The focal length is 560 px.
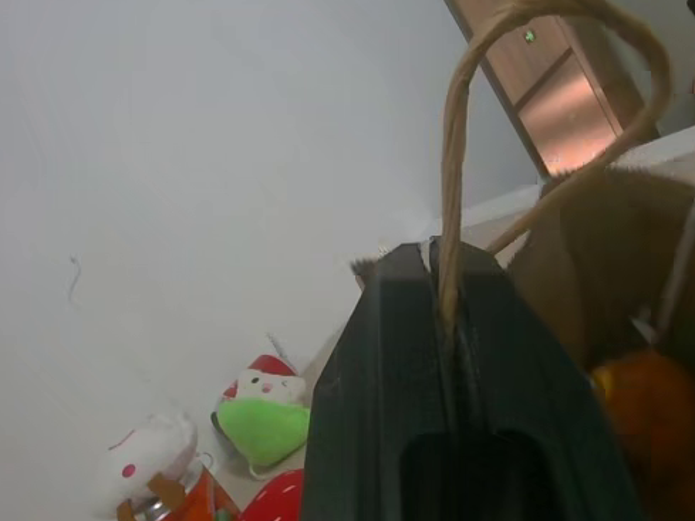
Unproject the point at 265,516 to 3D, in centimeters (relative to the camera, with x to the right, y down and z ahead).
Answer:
(-5.6, 17.7, 40.2)

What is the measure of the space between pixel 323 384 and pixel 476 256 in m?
0.028

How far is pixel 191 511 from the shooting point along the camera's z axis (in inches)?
17.10

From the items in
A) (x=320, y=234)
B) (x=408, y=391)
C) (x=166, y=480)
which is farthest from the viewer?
(x=320, y=234)

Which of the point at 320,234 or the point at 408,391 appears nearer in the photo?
the point at 408,391

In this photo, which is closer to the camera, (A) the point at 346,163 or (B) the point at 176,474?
(B) the point at 176,474

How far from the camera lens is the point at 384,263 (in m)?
0.085

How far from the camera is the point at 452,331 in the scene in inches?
2.71

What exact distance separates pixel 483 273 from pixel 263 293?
68.8cm

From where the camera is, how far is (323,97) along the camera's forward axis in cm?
91.4

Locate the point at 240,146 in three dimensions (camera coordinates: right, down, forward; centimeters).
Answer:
(-14.9, -16.1, 79.9)

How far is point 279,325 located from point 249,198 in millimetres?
181

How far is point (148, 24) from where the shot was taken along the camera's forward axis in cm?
77.3

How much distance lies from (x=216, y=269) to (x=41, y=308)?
20.2cm

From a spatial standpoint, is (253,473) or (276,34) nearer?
(253,473)

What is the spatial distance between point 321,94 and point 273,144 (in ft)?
0.479

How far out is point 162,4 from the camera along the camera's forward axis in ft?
2.585

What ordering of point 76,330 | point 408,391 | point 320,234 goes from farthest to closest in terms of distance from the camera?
1. point 320,234
2. point 76,330
3. point 408,391

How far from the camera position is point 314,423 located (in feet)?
0.213

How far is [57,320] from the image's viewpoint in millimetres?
585

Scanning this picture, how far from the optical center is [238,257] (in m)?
0.745

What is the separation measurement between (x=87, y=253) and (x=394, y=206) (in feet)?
1.629

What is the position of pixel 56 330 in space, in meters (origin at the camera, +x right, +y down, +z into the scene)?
(-0.290, 0.069, 0.582)
